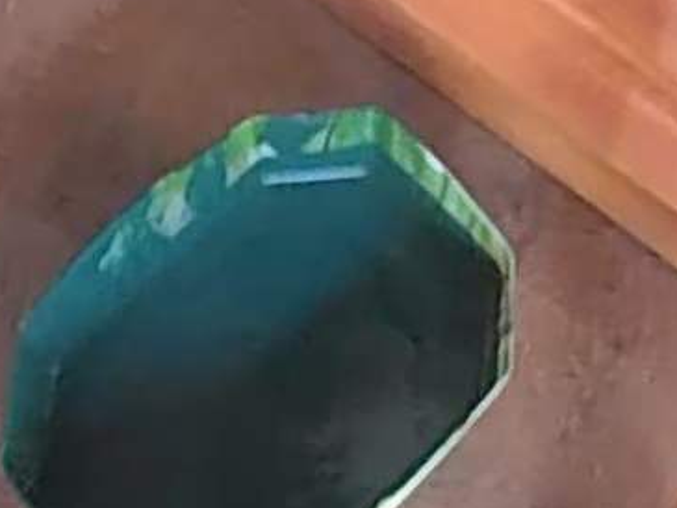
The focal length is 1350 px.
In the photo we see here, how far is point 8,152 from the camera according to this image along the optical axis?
58.6 centimetres

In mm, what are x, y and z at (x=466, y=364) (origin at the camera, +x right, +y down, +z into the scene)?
(51, 44, 536)

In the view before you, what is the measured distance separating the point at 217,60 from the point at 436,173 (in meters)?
0.141

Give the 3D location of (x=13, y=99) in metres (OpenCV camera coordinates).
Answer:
(-0.143, -0.068, 0.593)

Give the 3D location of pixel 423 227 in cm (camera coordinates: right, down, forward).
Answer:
(3.5, -1.1, 54.7)

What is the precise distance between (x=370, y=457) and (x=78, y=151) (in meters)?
0.185

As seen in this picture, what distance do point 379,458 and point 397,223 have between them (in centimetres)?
9.4

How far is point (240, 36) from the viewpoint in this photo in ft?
1.967

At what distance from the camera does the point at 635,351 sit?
57.0 centimetres

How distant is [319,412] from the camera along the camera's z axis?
0.537m

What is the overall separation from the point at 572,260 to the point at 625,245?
0.024 m

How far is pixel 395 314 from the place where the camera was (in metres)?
0.544

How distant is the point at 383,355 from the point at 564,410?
0.084m

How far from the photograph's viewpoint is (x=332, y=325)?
544 mm

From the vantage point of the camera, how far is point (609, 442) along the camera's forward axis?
56.0 cm

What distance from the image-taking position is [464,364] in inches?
21.12

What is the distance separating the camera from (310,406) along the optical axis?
53.8 centimetres
